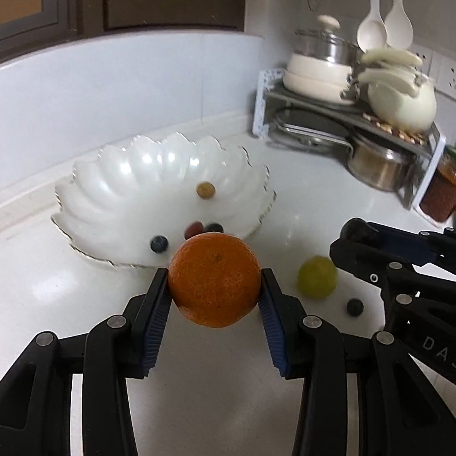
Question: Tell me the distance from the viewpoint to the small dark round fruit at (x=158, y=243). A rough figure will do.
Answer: ~12 inches.

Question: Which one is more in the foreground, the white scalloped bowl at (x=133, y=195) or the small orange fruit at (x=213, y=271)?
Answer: The small orange fruit.

